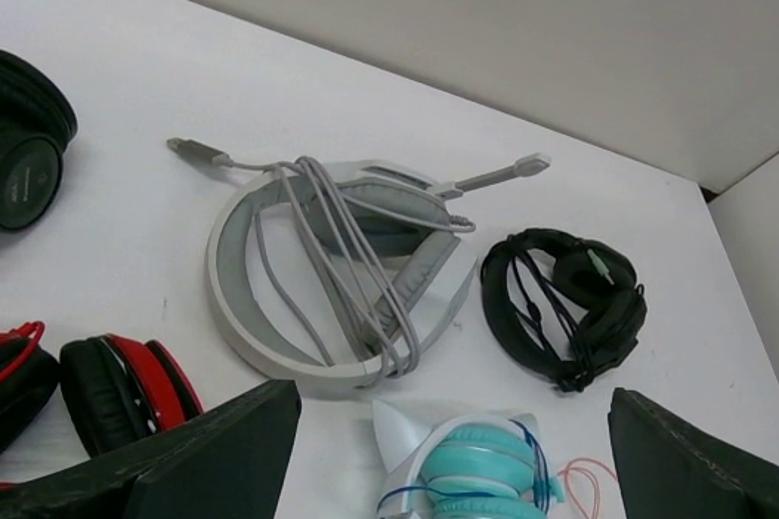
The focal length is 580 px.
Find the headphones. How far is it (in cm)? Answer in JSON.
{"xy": [37, 119], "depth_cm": 34.9}
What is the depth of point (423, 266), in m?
0.42
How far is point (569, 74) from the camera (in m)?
0.70
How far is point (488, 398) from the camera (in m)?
0.53
